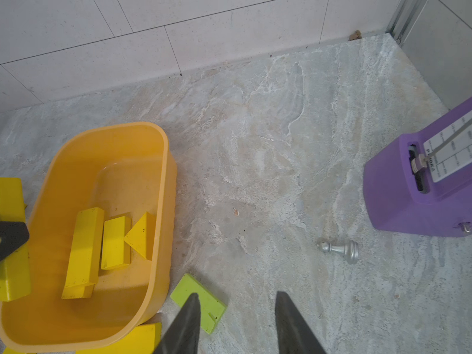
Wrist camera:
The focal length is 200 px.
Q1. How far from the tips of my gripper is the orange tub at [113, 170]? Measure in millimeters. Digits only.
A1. 321

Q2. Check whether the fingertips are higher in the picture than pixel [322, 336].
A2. yes

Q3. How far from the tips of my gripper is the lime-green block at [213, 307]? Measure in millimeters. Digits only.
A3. 147

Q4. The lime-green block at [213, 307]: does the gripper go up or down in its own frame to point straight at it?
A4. down

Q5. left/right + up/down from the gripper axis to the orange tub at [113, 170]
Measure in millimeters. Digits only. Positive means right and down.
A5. [-209, 36]

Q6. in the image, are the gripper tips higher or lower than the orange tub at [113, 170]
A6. lower

